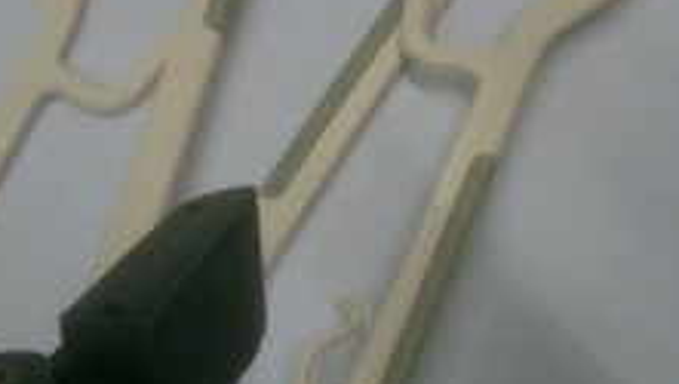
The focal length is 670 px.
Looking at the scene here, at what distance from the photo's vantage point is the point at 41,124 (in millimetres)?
184

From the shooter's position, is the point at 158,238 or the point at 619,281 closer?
the point at 158,238

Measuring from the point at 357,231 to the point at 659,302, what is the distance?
73 mm

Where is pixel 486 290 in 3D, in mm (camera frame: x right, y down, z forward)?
(35, 23, 154)

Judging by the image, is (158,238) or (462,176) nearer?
(158,238)

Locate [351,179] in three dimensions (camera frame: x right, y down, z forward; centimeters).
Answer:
(0.4, -0.3, 16.8)

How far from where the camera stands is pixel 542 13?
175 millimetres

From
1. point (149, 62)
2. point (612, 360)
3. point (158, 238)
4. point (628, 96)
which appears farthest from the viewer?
point (149, 62)

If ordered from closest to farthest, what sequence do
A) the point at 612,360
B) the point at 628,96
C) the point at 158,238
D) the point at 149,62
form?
the point at 158,238, the point at 612,360, the point at 628,96, the point at 149,62

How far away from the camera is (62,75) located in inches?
7.38

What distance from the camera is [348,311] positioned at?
157 millimetres

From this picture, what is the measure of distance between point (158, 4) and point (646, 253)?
146 mm

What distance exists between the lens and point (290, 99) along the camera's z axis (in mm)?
177

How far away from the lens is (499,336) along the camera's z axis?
5.89 inches

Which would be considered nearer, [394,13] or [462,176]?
[462,176]

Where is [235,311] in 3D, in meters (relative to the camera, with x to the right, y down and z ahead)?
(-0.013, 0.015, 0.089)

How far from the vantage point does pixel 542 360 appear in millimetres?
146

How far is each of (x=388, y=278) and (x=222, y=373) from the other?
7.8 cm

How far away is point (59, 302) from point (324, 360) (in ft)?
0.21

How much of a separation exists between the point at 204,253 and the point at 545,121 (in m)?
0.11

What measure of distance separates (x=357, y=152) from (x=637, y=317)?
0.08 metres

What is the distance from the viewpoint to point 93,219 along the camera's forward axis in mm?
173

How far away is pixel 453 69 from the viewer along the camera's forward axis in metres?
0.17
